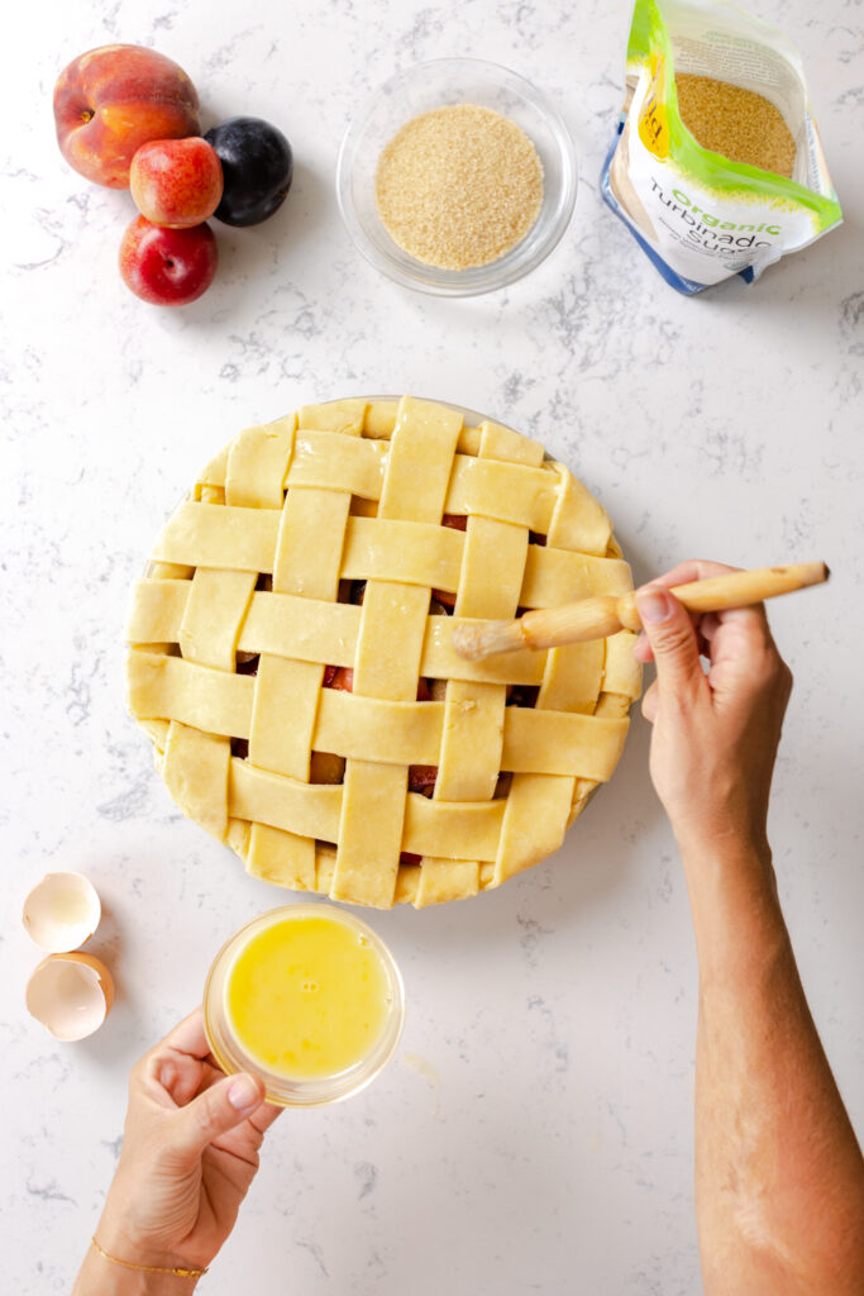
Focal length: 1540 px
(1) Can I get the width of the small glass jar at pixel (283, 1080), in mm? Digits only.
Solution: 93
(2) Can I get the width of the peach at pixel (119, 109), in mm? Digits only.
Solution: 73
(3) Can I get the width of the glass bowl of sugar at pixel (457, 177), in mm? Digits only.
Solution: 123
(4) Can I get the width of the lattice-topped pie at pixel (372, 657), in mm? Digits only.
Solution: 247
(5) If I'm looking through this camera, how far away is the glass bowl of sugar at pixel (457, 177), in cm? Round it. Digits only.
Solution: 79
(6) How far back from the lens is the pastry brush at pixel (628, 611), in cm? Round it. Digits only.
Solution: 66
